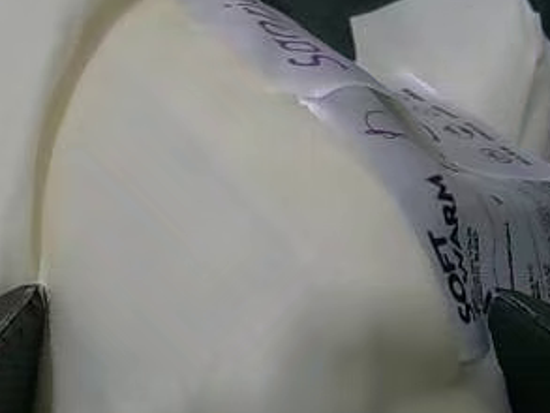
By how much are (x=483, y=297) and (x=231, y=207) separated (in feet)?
0.124

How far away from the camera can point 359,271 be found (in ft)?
0.296

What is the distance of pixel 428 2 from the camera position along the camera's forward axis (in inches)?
7.86

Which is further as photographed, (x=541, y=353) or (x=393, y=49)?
(x=393, y=49)

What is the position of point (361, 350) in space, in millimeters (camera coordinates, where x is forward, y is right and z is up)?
(86, 9, -16)

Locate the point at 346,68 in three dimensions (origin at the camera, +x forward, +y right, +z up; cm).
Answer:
(11.7, 1.1, 2.1)

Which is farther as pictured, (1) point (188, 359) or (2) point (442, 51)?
(2) point (442, 51)

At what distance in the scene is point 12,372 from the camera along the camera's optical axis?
3.49 inches

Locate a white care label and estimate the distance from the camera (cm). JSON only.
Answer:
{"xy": [428, 175], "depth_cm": 10.5}

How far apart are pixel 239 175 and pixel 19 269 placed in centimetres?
3.5

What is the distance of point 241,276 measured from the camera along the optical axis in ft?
0.298

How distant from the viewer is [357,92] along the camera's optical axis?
4.32 inches

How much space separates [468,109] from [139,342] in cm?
11.7

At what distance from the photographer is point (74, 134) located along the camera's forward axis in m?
0.111

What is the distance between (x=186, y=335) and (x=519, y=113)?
4.85 inches

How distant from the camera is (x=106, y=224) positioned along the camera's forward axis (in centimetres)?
10.2

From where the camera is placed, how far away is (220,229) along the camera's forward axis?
9.5 centimetres
